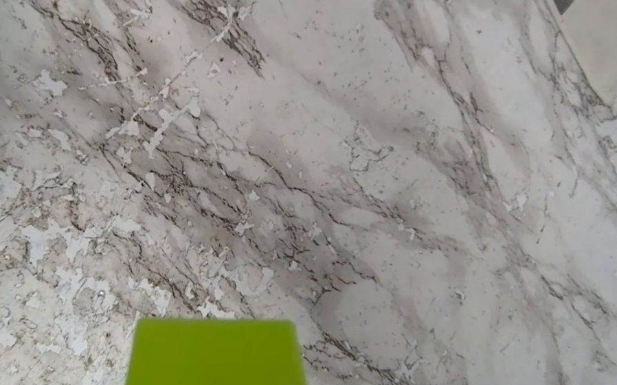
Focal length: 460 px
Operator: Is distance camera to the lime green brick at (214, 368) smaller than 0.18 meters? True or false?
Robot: True
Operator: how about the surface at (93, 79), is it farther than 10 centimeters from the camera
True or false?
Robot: True
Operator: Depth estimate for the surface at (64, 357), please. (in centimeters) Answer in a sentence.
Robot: The camera sees the surface at (64, 357) at a depth of 22.3 centimeters.
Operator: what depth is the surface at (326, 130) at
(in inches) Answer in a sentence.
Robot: In this image, the depth of the surface at (326, 130) is roughly 12.5 inches.
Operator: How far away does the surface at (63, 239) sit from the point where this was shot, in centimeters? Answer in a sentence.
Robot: The surface at (63, 239) lies at roughly 22.5 centimeters from the camera.
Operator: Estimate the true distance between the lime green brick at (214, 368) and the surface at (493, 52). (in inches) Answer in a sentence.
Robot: distance from the lime green brick at (214, 368) to the surface at (493, 52) is roughly 15.0 inches
